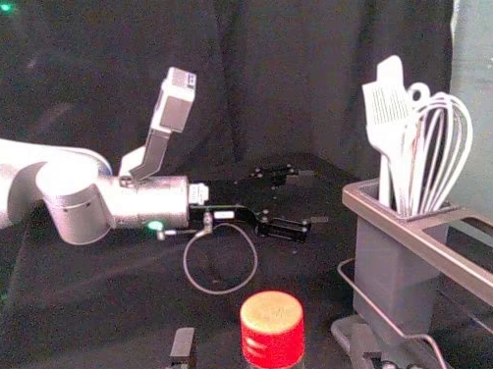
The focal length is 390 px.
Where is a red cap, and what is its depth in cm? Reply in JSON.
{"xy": [272, 315], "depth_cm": 17.3}
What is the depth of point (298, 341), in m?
0.171
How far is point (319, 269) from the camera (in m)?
0.491
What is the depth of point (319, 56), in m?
0.832
